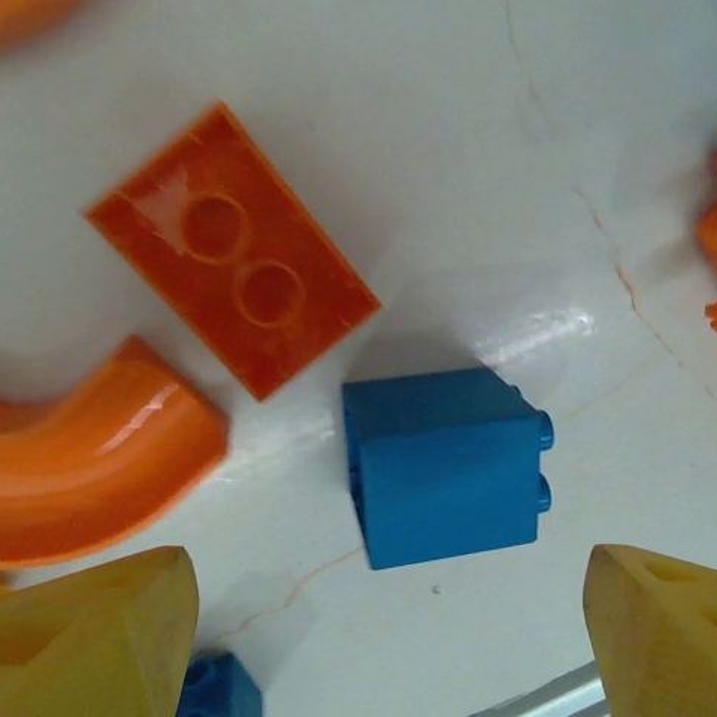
> If a push sent the orange brick at pixel (208, 223) sliding toward the blue studded plastic brick at pixel (444, 447), which direction would it head from the camera's viewpoint, left or right? Answer in JSON.
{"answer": "right"}
> Is the blue studded plastic brick at pixel (444, 447)'s pixel column index in the image lower than the orange brick at pixel (208, 223)'s? Answer in JSON.
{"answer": "no"}
